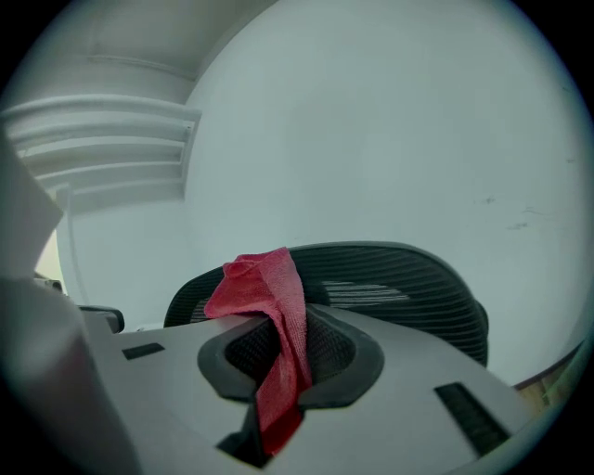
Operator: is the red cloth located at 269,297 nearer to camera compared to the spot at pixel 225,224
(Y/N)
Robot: Y
